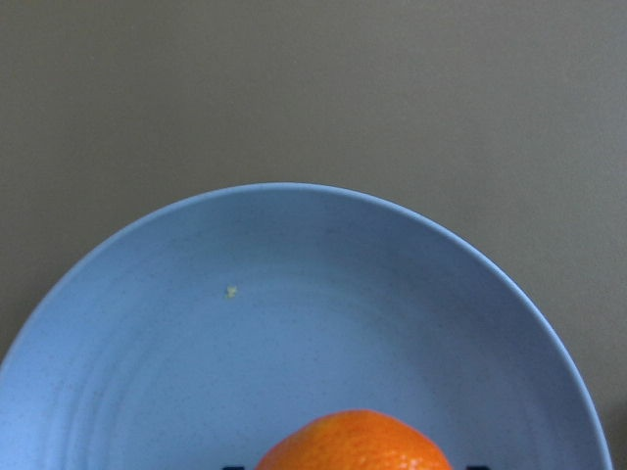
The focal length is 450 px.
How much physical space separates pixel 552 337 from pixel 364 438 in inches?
3.21

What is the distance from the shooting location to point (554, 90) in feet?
0.66

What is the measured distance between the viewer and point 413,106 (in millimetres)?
205

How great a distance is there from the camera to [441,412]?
0.596 ft

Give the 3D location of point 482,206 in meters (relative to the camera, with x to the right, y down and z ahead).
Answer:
(0.073, -0.012, 0.197)

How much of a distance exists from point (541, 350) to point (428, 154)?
9.2 cm

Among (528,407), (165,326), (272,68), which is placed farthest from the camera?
(272,68)

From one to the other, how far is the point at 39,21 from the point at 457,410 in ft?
0.88

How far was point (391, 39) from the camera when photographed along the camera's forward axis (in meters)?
0.21

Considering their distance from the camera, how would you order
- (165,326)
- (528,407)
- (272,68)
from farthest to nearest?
(272,68) > (165,326) > (528,407)

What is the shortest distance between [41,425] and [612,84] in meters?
0.28

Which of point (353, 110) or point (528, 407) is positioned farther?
point (353, 110)

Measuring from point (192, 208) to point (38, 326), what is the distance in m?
0.07

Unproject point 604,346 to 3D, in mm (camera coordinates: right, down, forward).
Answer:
(119, 46, 185)

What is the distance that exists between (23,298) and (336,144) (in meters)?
0.16

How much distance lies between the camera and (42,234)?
210mm

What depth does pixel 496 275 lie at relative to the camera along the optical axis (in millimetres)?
169

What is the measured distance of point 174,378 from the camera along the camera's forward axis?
0.629 feet

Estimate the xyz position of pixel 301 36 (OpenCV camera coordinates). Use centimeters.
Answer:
(-0.6, -9.3, 21.4)

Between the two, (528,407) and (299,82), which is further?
(299,82)

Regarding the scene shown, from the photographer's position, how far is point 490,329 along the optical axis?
0.579 ft

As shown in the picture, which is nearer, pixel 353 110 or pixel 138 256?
pixel 138 256

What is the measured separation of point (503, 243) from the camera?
7.63 inches
